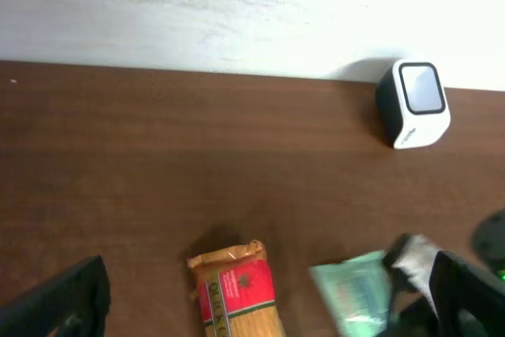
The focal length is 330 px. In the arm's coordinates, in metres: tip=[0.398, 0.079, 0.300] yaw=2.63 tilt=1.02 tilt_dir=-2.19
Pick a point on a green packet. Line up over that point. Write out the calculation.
Green packet: at (352, 281)
Going straight down, the gripper lands at: (219, 336)
Offset right in the picture: about 0.153 m
Offset up in the picture: about 0.060 m
Picture right, in the arm's axes = (cos(yaw), sin(yaw)) = (cos(2.63), sin(2.63)) = (-0.872, 0.490)
Picture up, in the arm's axes = (-sin(yaw), cos(yaw)) = (-0.490, -0.872)
Move = offset right * picture right + offset up * picture up = 0.153 * (-0.872, 0.490) + 0.060 * (-0.490, -0.872) = (-0.163, 0.023) m
Goal = tip + move = (0.398, 0.079) + (-0.163, 0.023) = (0.235, 0.102) m
Length of the move = sqrt((-0.163)^2 + 0.023^2) = 0.165 m
Lined up before moving (within 0.02 m)? 0.165 >= 0.02, so no
